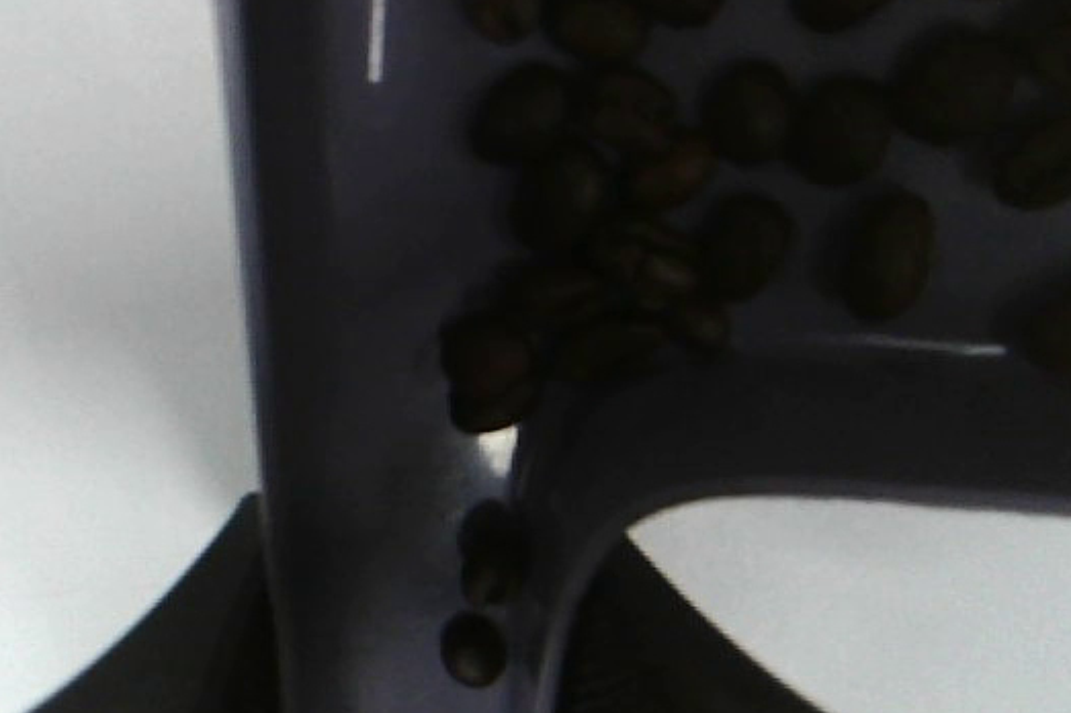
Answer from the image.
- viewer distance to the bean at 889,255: 12 centimetres
